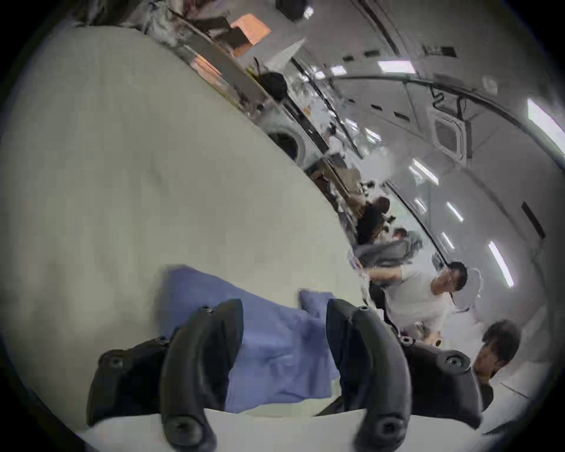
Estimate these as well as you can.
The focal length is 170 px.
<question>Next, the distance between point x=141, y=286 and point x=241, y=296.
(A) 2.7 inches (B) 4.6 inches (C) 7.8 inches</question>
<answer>B</answer>
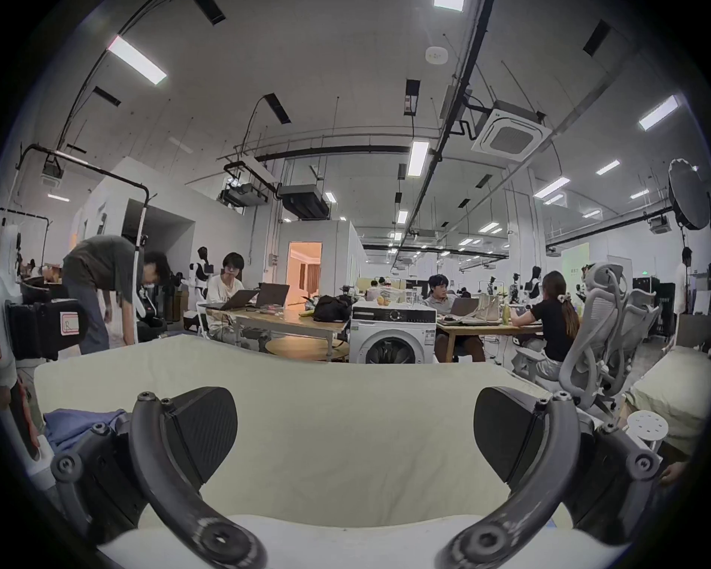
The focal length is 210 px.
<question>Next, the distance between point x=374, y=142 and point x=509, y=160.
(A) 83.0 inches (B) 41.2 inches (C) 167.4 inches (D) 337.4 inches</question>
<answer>C</answer>
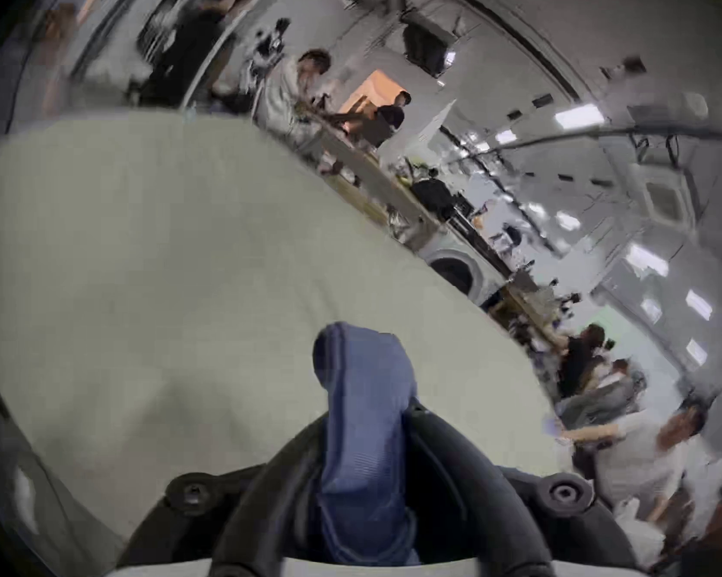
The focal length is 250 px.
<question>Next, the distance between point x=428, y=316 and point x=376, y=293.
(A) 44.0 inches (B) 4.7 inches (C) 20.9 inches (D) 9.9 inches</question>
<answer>D</answer>
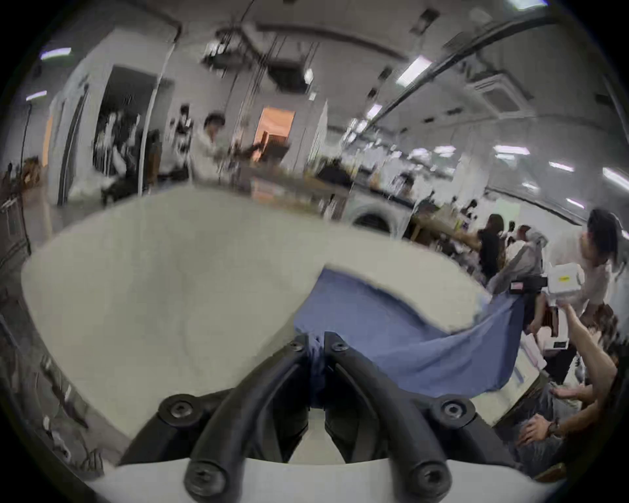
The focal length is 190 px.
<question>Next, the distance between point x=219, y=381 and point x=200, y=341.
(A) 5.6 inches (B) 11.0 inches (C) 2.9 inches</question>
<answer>C</answer>
